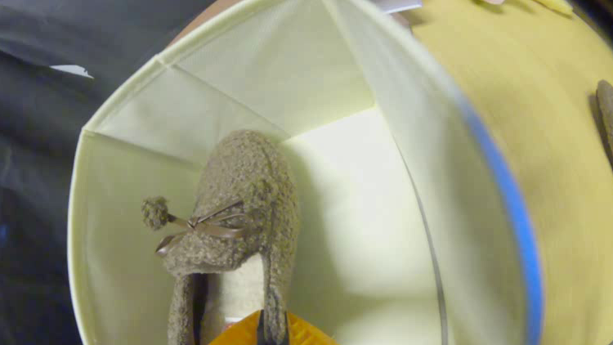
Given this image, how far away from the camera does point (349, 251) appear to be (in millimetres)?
189

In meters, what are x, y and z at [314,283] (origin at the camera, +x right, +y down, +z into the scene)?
(0.007, 0.096, 0.187)

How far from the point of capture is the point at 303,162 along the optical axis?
0.225m

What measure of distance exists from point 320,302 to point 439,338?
10.1cm

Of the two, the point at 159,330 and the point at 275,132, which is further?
the point at 275,132

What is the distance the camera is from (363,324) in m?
0.164

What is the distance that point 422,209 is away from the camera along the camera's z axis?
185 mm

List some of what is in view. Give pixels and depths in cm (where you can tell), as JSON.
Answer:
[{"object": "yellow table", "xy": [548, 119]}, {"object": "open cream fabric storage box", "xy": [132, 177], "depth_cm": 16.8}, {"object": "brown fuzzy shoe", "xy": [239, 202]}]

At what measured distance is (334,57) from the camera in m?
0.154

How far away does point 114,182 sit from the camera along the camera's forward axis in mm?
153

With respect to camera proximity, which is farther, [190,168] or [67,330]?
[67,330]

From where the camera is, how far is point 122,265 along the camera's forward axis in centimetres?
13.3

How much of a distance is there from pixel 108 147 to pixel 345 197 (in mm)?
184

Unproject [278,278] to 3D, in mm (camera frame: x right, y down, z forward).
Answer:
(-13, 57, 117)

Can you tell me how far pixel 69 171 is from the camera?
0.462 meters

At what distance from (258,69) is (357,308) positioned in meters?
0.197

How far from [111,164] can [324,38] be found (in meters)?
0.169

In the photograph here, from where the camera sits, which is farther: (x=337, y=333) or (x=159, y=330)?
(x=337, y=333)
